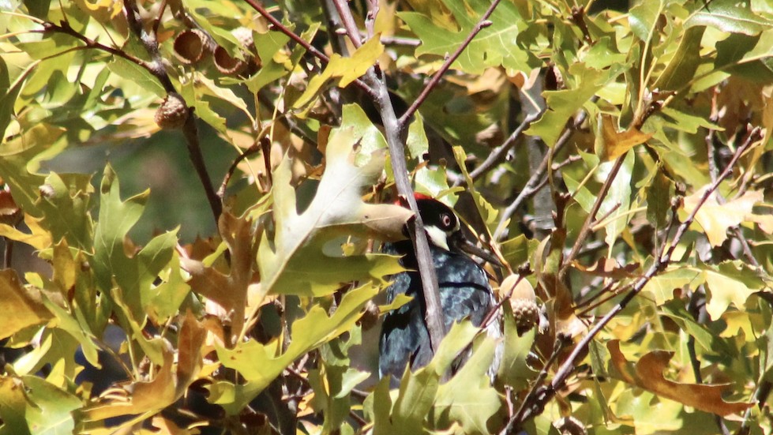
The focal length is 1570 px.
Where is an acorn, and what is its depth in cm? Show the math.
Pixel: (521, 301)
Endpoints: (511, 275), (531, 327)
Size in pixels = √((531 − 511)² + (327 − 275)²) = 56 px
Real size ≈ 3.1 cm
Depth = focal length × real size / size in pixels = 1570 × 3.1 / 56 = 86.9 cm
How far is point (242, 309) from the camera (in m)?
0.793
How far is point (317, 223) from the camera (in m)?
0.778
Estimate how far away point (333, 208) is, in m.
0.779
